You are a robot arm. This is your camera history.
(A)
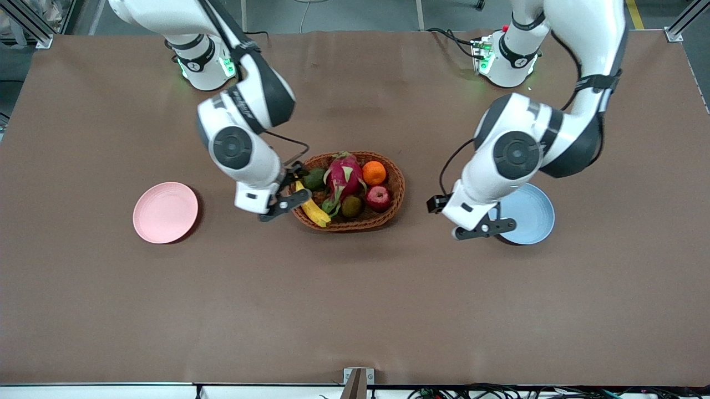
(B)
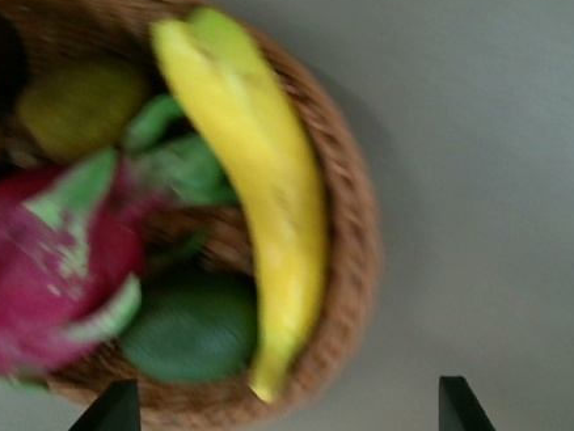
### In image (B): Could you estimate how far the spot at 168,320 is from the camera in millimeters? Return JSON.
{"answer_mm": 275}

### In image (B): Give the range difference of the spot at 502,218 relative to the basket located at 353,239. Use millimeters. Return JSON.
{"answer_mm": 48}

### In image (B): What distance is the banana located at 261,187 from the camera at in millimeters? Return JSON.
{"answer_mm": 240}

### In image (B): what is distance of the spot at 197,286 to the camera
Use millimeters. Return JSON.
{"answer_mm": 287}

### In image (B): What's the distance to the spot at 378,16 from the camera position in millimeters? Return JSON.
{"answer_mm": 279}

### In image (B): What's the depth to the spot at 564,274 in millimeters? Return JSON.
{"answer_mm": 299}

